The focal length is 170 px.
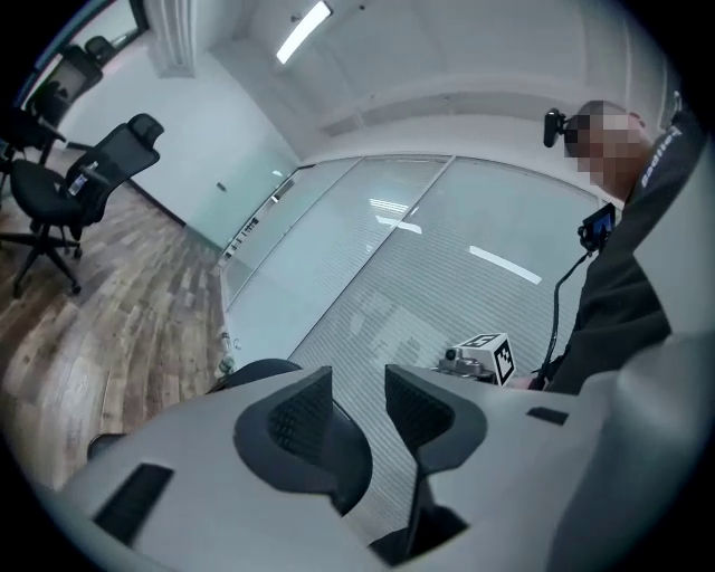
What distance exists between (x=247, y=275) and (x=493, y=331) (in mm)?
2148

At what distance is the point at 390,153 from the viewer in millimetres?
1528

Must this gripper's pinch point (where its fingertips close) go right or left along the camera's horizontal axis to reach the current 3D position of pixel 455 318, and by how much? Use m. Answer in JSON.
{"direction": "right", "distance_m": 0.392}

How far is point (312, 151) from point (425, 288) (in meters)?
4.246

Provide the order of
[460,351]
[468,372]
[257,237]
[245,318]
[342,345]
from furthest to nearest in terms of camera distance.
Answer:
[257,237] > [245,318] > [342,345] > [460,351] > [468,372]

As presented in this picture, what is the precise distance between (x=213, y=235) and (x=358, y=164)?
3.143 meters

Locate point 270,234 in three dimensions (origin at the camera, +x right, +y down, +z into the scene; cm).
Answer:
(-109.1, -65.8, 192.4)

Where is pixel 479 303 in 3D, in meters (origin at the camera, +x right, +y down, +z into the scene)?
(0.505, 0.070, 0.613)

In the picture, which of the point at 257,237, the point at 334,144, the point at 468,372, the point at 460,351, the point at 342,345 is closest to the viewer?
the point at 468,372

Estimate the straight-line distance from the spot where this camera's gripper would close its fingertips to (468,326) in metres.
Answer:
0.660

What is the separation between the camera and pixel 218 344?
1.170 m

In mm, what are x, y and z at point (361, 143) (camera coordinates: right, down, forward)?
(48, -2156, 2093)

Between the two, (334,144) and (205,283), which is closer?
(205,283)

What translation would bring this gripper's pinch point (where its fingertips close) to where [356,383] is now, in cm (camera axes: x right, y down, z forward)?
(-1.4, 38.6, 59.0)

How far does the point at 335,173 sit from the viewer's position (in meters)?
1.934

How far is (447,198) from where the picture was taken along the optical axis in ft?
3.078

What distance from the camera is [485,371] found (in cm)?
18.8

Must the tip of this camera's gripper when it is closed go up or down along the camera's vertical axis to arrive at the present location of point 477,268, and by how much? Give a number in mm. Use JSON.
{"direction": "up", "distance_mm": 135}

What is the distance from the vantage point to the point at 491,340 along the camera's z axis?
21.5 centimetres

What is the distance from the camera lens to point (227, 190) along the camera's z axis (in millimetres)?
2545

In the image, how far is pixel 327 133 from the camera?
3181 mm

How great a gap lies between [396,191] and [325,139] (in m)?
3.635

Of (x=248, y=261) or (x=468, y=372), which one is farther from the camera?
(x=248, y=261)

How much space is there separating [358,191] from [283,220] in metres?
1.065

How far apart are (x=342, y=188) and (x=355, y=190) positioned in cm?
24.3

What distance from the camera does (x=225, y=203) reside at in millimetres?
2639

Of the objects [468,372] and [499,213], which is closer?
[468,372]
